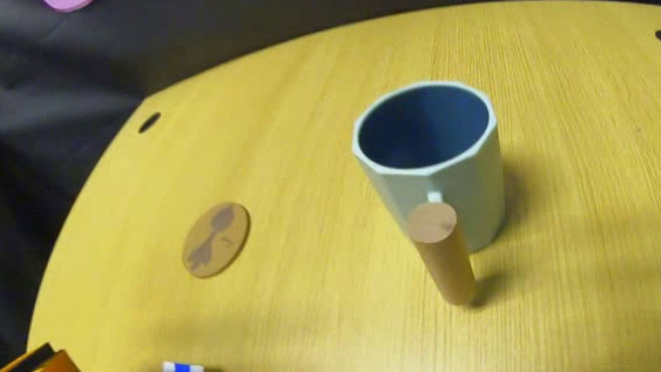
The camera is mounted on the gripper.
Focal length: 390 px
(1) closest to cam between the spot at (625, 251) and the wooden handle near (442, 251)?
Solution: The wooden handle near (442, 251)
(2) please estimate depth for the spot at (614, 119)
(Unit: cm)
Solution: Around 24.9 centimetres
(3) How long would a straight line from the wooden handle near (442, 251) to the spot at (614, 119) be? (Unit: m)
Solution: Around 0.236 metres
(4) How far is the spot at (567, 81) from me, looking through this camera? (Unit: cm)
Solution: Around 30.2 centimetres
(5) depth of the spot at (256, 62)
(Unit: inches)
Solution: Around 24.4 inches
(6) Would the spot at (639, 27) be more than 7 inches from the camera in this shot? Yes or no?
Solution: Yes
